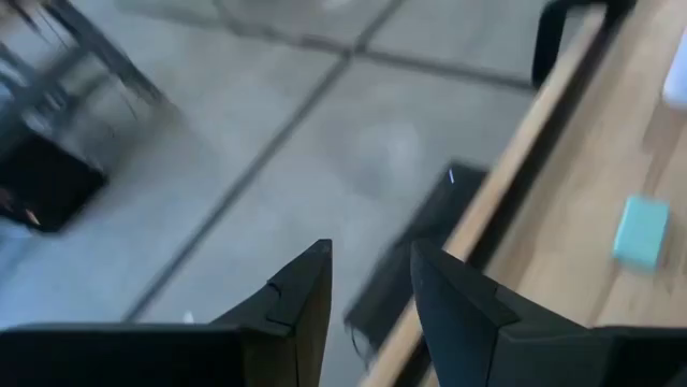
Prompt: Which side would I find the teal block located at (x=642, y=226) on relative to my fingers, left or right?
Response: right

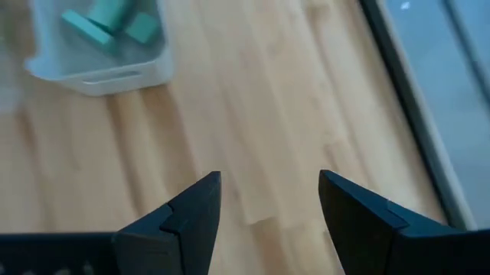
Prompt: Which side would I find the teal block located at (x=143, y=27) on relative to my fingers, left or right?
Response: left

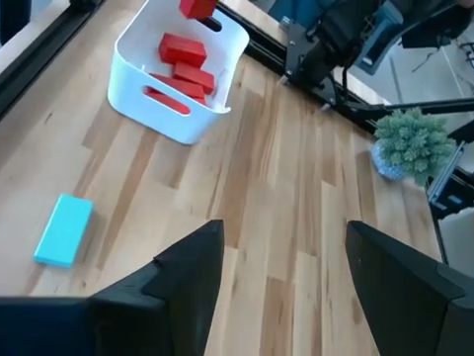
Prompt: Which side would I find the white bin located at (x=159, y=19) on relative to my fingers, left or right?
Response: left

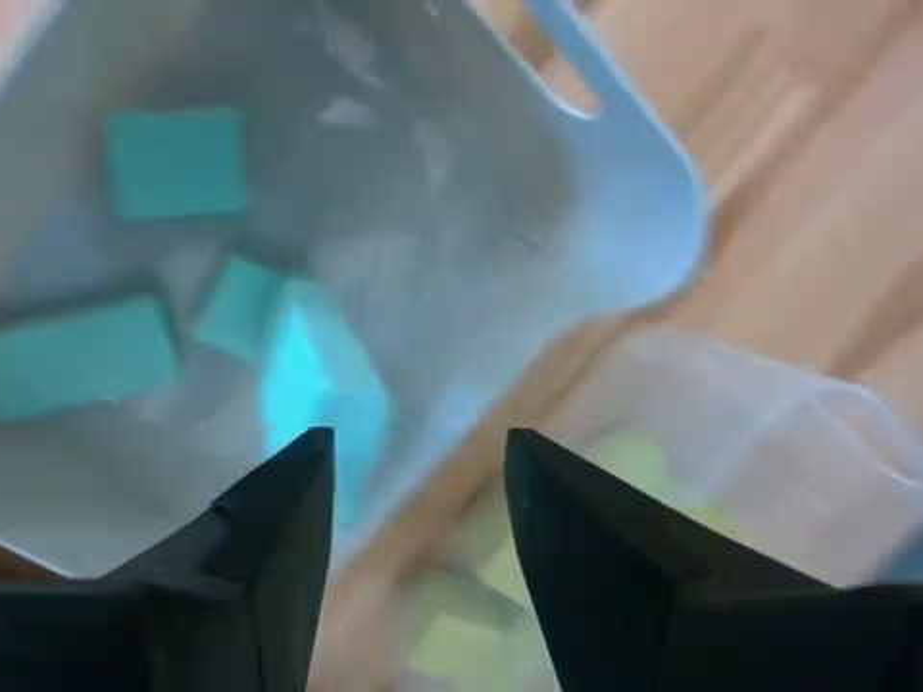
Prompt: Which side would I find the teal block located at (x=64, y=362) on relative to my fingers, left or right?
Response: left

